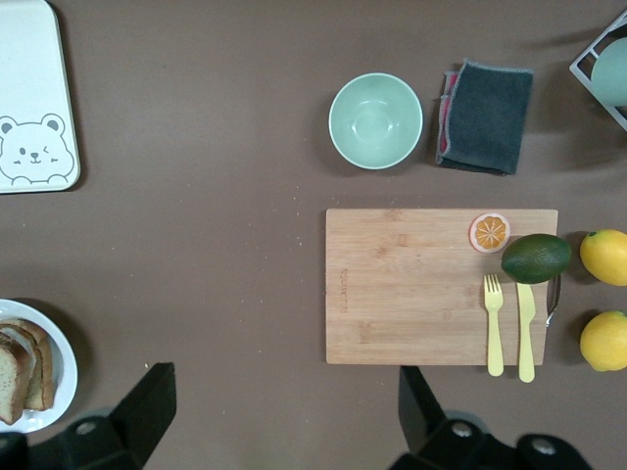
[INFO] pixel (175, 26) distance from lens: 52.8 centimetres
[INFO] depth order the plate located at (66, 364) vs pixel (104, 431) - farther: the plate located at (66, 364)
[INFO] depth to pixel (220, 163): 55.4 centimetres
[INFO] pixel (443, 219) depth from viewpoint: 53.9 centimetres
